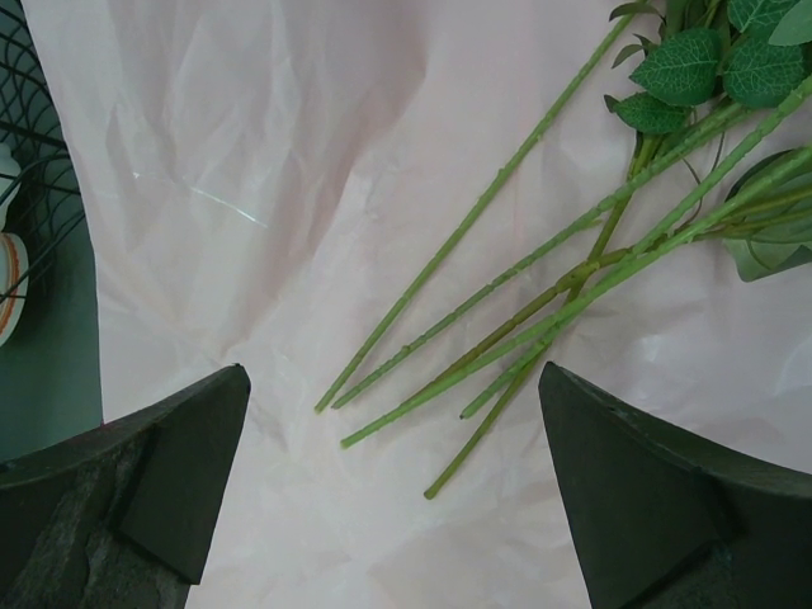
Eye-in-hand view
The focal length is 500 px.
How far do the fingertips need to slide left or right to match up with the green flower stem at x=726, y=117?
(A) left: 147 millimetres
(B) right: 147 millimetres
-> B
If the gripper were to line up with the paper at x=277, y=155, would it shift left or right?
(A) right
(B) left
-> B
would 80 millimetres of forward travel leave the gripper short of the green flower stem at x=726, y=117
(A) Yes
(B) No
-> A
how far ahead along the gripper direction is the paper
(A) 108 millimetres
(B) 179 millimetres
(C) 65 millimetres
-> B
